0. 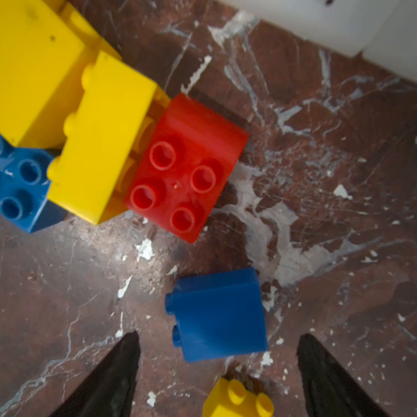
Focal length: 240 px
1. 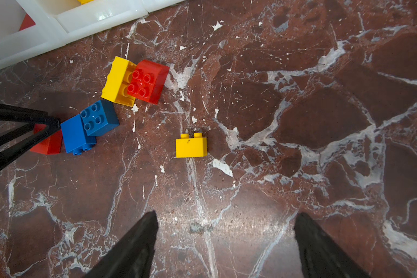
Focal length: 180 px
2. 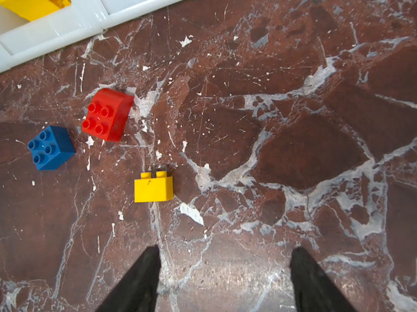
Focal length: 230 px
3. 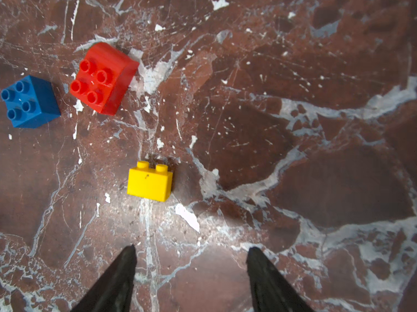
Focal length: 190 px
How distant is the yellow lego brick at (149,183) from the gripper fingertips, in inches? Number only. 2.4
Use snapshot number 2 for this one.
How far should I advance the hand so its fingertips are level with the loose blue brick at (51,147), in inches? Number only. 5.4
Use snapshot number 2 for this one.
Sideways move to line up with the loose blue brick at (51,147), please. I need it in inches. 6.7 to the left
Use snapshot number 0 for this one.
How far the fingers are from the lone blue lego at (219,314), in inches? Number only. 0.4
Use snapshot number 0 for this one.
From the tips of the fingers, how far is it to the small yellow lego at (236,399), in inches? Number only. 1.7
